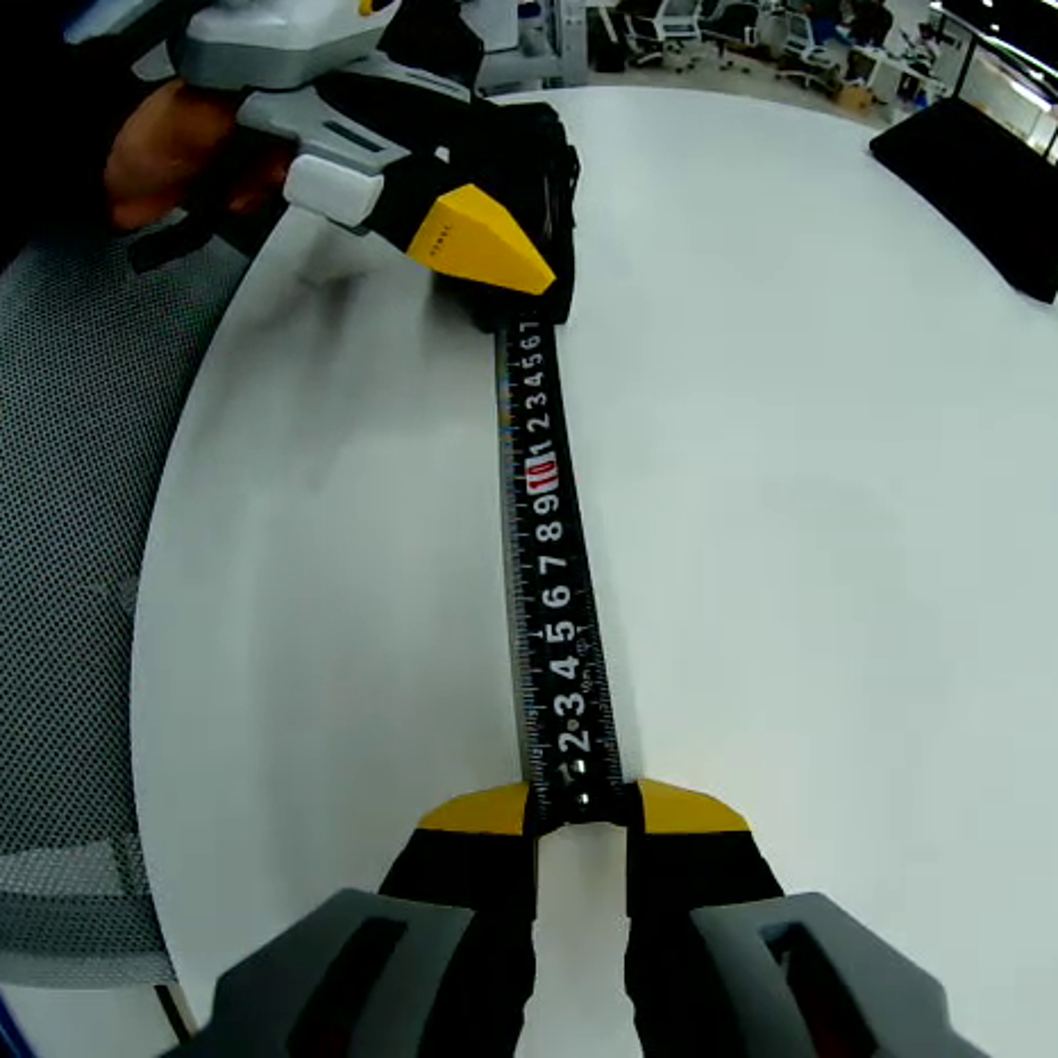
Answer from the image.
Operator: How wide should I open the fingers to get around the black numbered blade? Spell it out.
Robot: two centimetres
